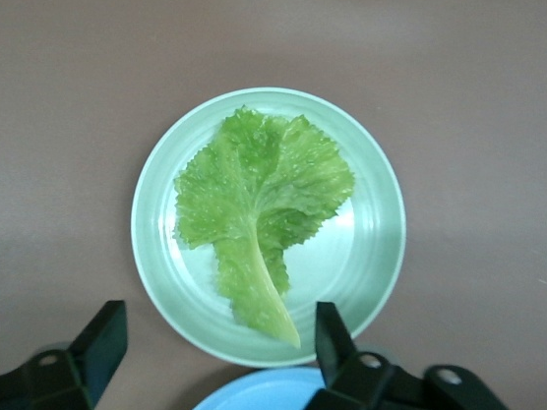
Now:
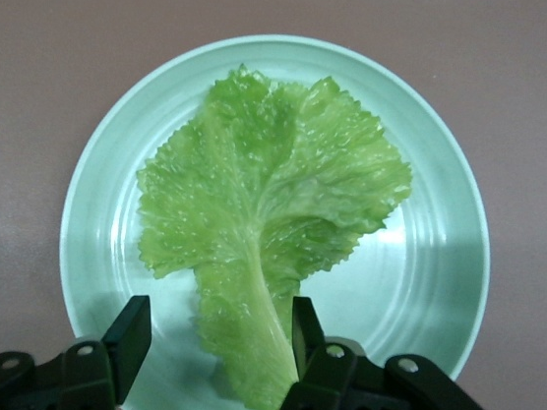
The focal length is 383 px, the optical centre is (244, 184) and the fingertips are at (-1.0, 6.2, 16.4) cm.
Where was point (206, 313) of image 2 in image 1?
[222, 271]
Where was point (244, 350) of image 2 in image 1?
[247, 294]
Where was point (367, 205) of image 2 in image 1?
[325, 202]
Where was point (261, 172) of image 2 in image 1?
[257, 179]
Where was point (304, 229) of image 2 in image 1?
[285, 216]
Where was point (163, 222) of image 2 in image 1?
[193, 213]
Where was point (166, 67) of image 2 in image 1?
[194, 111]
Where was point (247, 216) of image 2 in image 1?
[248, 209]
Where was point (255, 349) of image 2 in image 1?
[254, 292]
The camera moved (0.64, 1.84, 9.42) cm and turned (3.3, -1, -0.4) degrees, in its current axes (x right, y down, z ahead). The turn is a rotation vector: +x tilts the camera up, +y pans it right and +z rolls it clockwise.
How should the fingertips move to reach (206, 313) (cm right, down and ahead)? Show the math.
In image 1: (222, 271)
Lens distortion: small
Corrected for the turn = (222, 271) rotated by (-3.3, 1, 0.4) degrees = (228, 294)
Disparity in x = 228 − 206 = 22 px
Pixels from centre = 228 − 244 = -16 px
Depth = (focal length × move right − pixels from centre × move ahead) ÷ disparity = (383 × 0.64 − (-16) × 9.42) ÷ 22 = (245.12 − (-150.72)) ÷ 22 = 395.84 ÷ 22 = 18.0 cm
Right of the camera = (x − centre x) × depth ÷ focal length = (206 − 244) × 18.0 ÷ 383 = -1.8 cm
Down from the camera = (y − centre y) × depth ÷ focal length = (313 − 184) × 18.0 ÷ 383 = 6.1 cm
Offset = (right, down, depth) − fingertips = (-1.8, 6.1, 18.0) − (-1.0, 6.2, 16.4) = (-0.8, -0.1, 1.6) cm
Would the fingertips close on that exact spot? no
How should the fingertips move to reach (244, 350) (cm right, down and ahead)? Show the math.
In image 1: (247, 294)
Lens distortion: small
Corrected for the turn = (247, 294) rotated by (-3.3, 1, 0.4) degrees = (253, 318)
Disparity in y = 318 − 350 = -32 px
Pixels from centre = 318 − 184 = 134 px
Depth = (focal length × move down − pixels from centre × move ahead) ÷ disparity = (383 × 1.84 − 134 × 9.42) ÷ (-32) = (704.72 − 1262.28) ÷ (-32) = -557.56 ÷ (-32) = 17.4 cm
Right of the camera = (x − centre x) × depth ÷ focal length = (244 − 244) × 17.4 ÷ 383 = 0.0 cm
Down from the camera = (y − centre y) × depth ÷ focal length = (350 − 184) × 17.4 ÷ 383 = 7.5 cm
Offset = (right, down, depth) − fingertips = (0.0, 7.5, 17.4) − (-1.0, 6.2, 16.4) = (1.0, 1.3, 1.0) cm
Would the fingertips close on that exact spot? maybe
